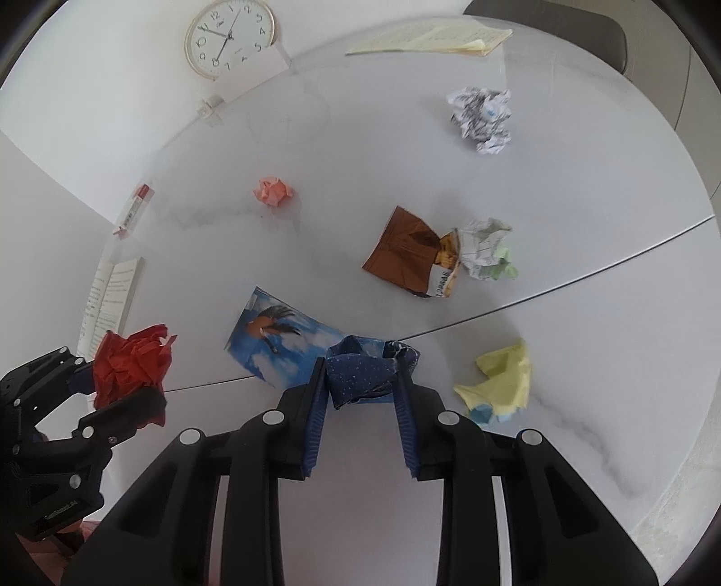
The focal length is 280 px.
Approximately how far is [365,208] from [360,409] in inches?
6.14

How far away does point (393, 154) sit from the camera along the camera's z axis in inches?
9.38

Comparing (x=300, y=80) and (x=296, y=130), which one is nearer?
(x=296, y=130)

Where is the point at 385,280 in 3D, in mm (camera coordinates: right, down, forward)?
(17, -11, 192)

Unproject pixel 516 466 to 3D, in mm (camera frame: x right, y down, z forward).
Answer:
(45, 49, 60)

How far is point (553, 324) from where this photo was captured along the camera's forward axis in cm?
14.0

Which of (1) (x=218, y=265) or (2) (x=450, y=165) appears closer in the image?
(2) (x=450, y=165)

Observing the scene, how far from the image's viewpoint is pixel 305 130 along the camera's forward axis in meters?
0.31

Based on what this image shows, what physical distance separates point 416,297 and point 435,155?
0.14 metres

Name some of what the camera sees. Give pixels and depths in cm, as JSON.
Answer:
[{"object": "yellow scrap", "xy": [500, 383], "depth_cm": 11.7}, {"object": "pale ball", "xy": [485, 248], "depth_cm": 14.3}, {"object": "blue printed carton", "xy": [275, 343], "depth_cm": 15.9}, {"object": "pink ball", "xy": [273, 192], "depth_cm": 24.8}, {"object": "round table", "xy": [586, 189], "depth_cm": 15.8}, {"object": "dark blue wad", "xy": [365, 370], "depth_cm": 10.8}]

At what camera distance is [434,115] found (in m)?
0.24

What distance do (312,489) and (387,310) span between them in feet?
0.44

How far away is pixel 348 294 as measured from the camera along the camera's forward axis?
0.20m

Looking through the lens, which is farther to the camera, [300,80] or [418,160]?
[300,80]

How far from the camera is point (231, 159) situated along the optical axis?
0.36 metres

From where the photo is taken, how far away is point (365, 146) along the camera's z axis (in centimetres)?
25.7

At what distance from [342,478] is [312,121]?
395 millimetres

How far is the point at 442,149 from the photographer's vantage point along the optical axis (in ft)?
0.73
